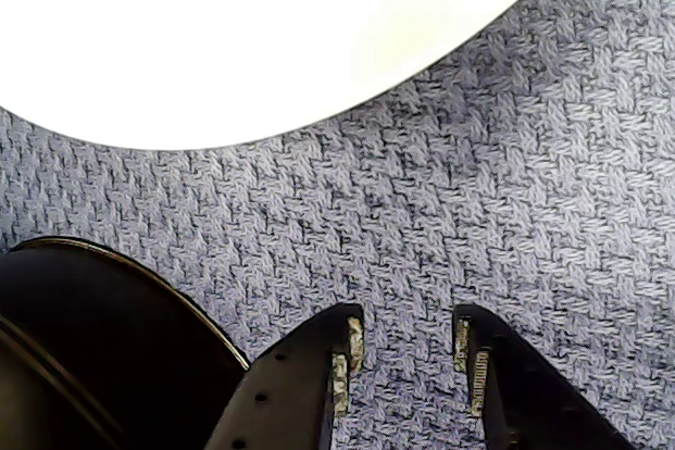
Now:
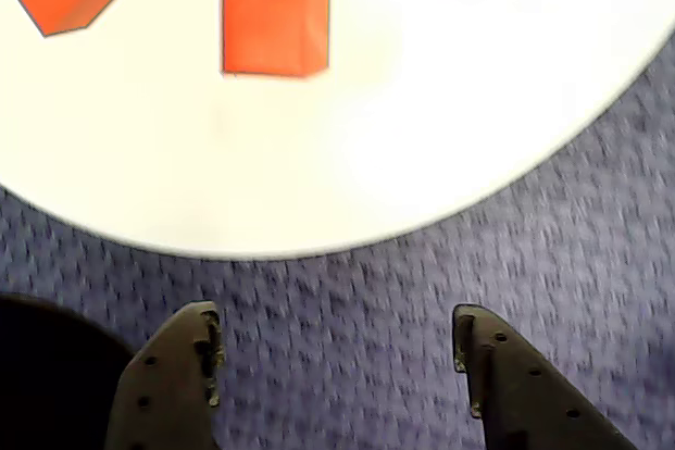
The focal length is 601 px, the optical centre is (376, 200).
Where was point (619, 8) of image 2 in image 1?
out of view
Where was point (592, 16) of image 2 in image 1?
out of view
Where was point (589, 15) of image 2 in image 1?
out of view
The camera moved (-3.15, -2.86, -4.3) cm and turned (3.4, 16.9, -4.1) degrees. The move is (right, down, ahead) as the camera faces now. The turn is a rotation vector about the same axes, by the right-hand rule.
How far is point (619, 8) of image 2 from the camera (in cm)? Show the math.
Same point in image 1: out of view, so can't triangulate
Depth by eye: about 13.5 cm
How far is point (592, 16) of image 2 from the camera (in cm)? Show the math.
Same point in image 1: out of view, so can't triangulate
Depth by eye: about 13.8 cm
